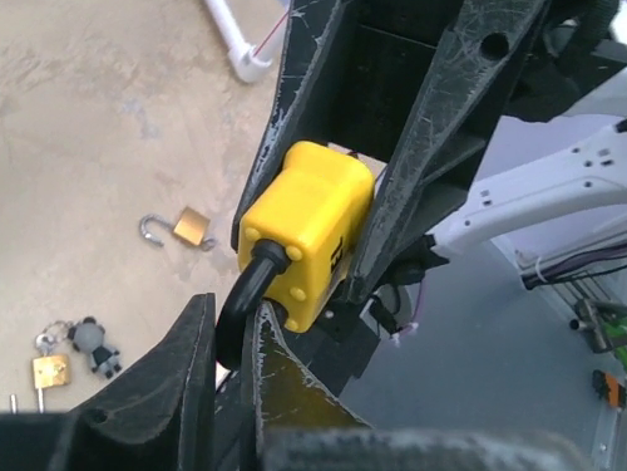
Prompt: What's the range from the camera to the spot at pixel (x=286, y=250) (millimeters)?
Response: 140

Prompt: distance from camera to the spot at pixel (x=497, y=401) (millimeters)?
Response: 764

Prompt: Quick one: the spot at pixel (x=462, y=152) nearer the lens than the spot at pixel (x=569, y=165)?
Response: yes

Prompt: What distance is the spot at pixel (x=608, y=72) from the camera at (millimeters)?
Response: 301

